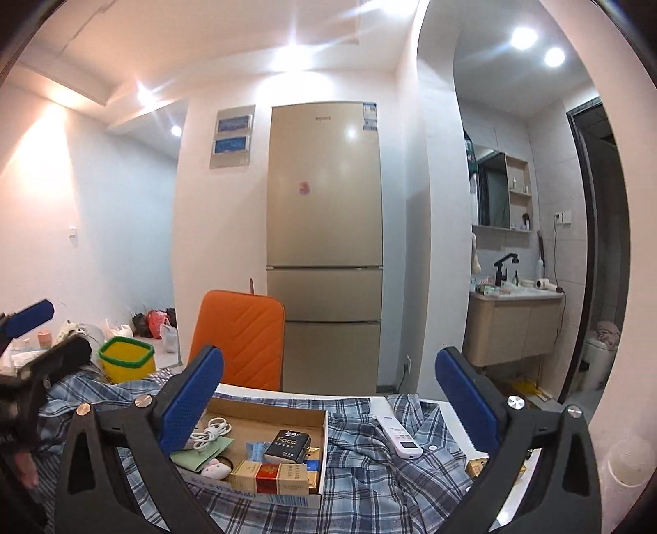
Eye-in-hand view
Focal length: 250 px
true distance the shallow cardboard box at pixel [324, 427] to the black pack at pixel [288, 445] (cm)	7.9
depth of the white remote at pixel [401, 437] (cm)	32.2
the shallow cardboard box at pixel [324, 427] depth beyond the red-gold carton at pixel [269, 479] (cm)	15.1
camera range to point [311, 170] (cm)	107.1
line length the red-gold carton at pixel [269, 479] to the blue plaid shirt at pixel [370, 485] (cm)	14.7
